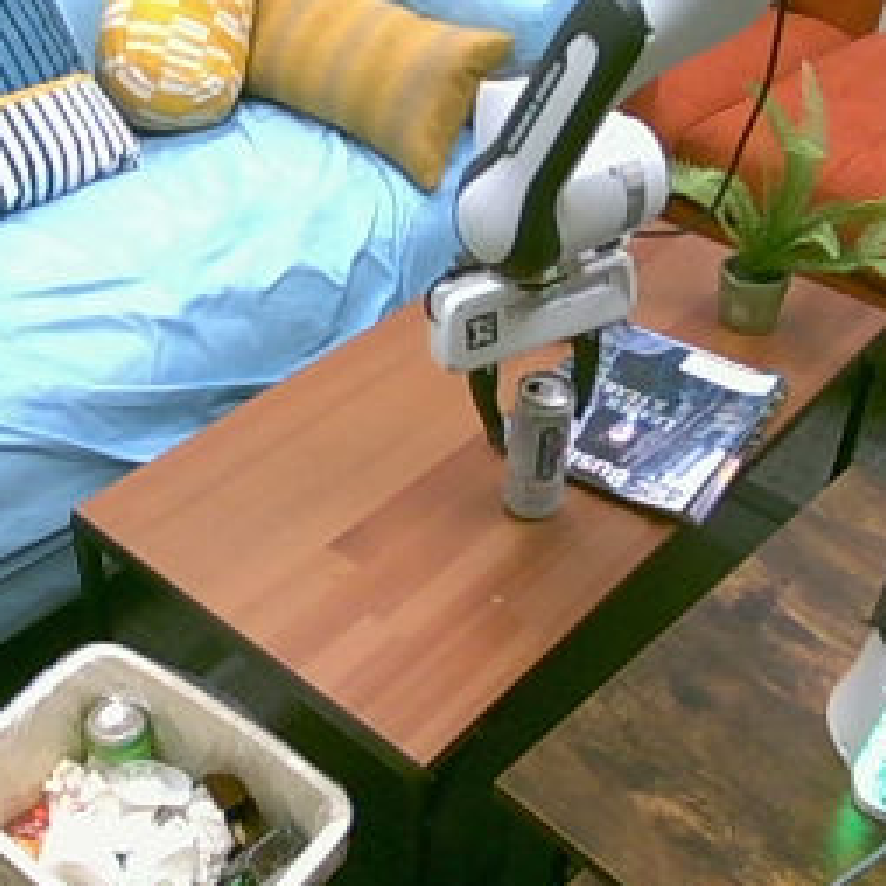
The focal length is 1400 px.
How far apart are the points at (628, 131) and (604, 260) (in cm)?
16.7
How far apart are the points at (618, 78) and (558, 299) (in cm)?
33.2
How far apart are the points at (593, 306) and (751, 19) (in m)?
0.375
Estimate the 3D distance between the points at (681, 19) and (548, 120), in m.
0.116
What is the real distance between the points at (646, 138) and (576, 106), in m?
0.149
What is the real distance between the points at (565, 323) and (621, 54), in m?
0.368
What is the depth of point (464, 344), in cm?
119.7
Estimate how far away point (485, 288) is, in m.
1.186
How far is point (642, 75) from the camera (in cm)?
92.5
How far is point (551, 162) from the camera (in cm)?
97.6
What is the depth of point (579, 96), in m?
0.941
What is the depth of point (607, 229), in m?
1.060
